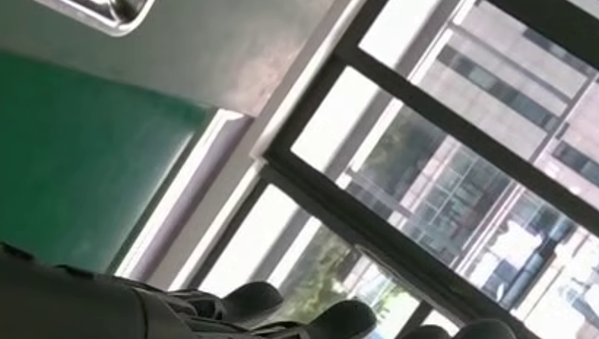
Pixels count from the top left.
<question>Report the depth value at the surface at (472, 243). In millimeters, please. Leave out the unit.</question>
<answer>2347</answer>
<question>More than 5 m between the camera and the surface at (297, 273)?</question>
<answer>No</answer>
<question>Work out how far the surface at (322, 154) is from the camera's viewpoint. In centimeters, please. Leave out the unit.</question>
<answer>250.4</answer>
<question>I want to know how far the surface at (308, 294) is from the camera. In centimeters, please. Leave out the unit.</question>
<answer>252.6</answer>
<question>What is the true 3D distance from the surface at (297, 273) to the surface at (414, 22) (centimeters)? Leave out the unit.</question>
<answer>110.0</answer>
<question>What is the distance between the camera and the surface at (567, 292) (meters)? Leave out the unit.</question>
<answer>2.238</answer>
